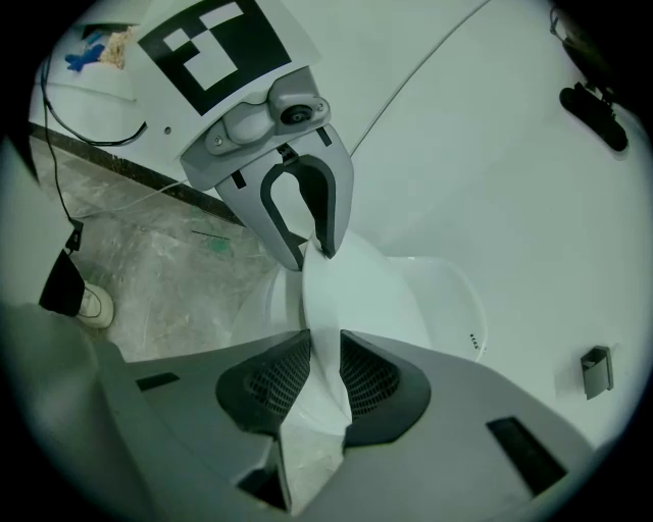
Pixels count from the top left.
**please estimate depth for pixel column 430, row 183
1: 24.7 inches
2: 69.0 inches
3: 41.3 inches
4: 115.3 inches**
1

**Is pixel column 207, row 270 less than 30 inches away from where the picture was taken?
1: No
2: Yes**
2

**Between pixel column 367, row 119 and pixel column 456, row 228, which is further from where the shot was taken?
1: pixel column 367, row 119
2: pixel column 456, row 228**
2

